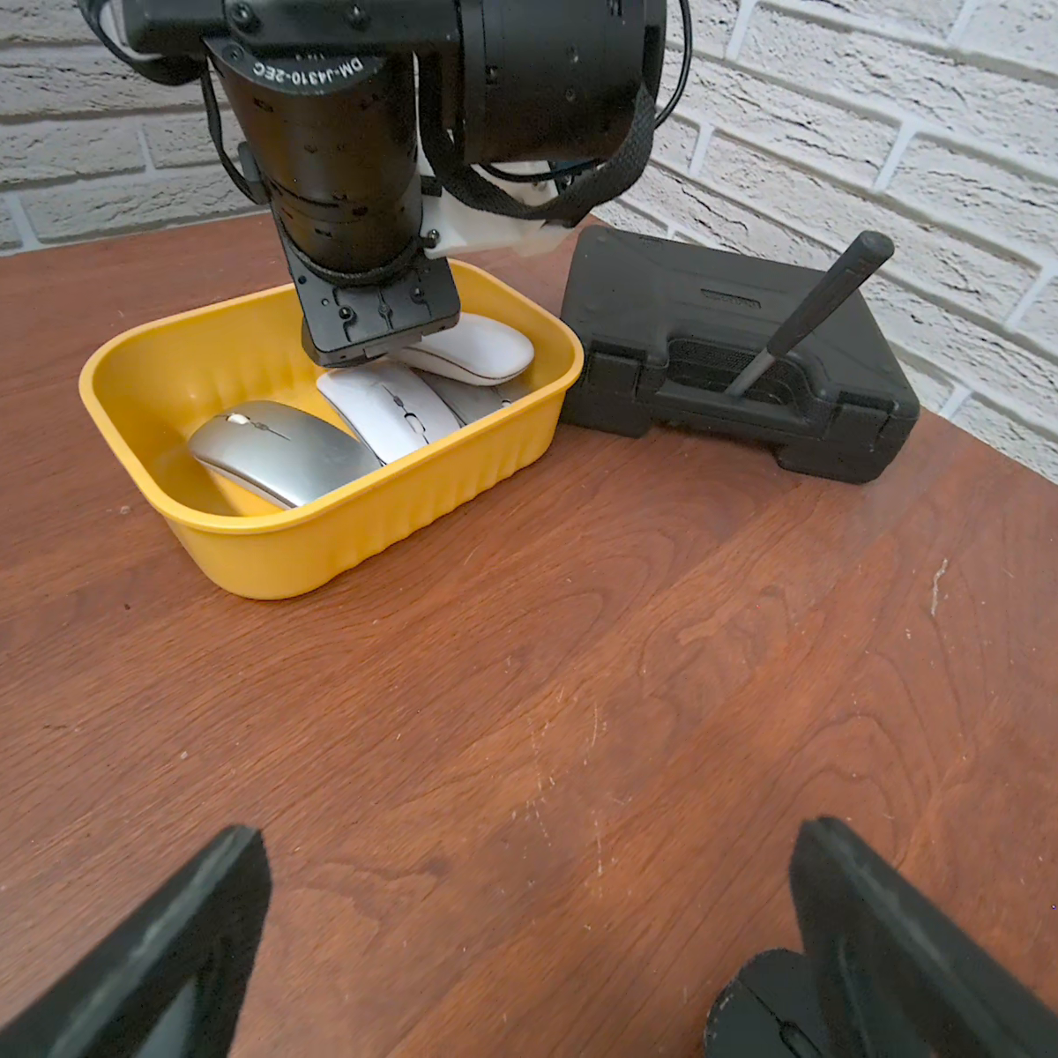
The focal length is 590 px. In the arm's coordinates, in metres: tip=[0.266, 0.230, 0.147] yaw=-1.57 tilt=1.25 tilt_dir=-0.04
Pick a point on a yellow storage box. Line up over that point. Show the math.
Yellow storage box: pixel (358, 549)
Going straight down, the gripper lands at: (480, 1009)
Error right in the image ≈ -0.073 m
Error up in the image ≈ 0.162 m
Image right, in the arm's axes = (cos(yaw), sin(yaw)) = (cos(-1.57), sin(-1.57)) = (0.001, -1.000)
Image up, in the arm's axes = (-sin(yaw), cos(yaw)) = (1.000, 0.001)
Move = error right × image right + error up × image up = -0.073 × (0.001, -1.000) + 0.162 × (1.000, 0.001) = (0.162, 0.073) m
New position = tip + move = (0.266, 0.230) + (0.162, 0.073) = (0.428, 0.303) m
Distance to move = √(0.162² + 0.073²) = 0.178 m
Lined up to begin with (within 0.02 m)? 0.178 ≥ 0.02, so no
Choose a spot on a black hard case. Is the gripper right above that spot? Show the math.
Black hard case: pixel (732, 358)
Going straight down, the gripper lands at: (480, 1009)
Error right in the image ≈ 0.141 m
Error up in the image ≈ 0.324 m
Image right, in the arm's axes = (cos(yaw), sin(yaw)) = (cos(-1.57), sin(-1.57)) = (0.001, -1.000)
Image up, in the arm's axes = (-sin(yaw), cos(yaw)) = (1.000, 0.001)
Move = error right × image right + error up × image up = 0.141 × (0.001, -1.000) + 0.324 × (1.000, 0.001) = (0.324, -0.141) m
New position = tip + move = (0.266, 0.230) + (0.324, -0.141) = (0.590, 0.089) m
Distance to move = √(0.324² + (-0.141)²) = 0.353 m
Lined up (within 0.02 m)? 0.353 ≥ 0.02, so no
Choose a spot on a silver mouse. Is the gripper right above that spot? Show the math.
Silver mouse: pixel (285, 449)
Going straight down, the gripper lands at: (480, 1009)
Error right in the image ≈ -0.123 m
Error up in the image ≈ 0.219 m
Image right, in the arm's axes = (cos(yaw), sin(yaw)) = (cos(-1.57), sin(-1.57)) = (0.001, -1.000)
Image up, in the arm's axes = (-sin(yaw), cos(yaw)) = (1.000, 0.001)
Move = error right × image right + error up × image up = -0.123 × (0.001, -1.000) + 0.219 × (1.000, 0.001) = (0.219, 0.123) m
New position = tip + move = (0.266, 0.230) + (0.219, 0.123) = (0.485, 0.353) m
Distance to move = √(0.219² + 0.123²) = 0.251 m
Lined up (within 0.02 m)? 0.251 ≥ 0.02, so no
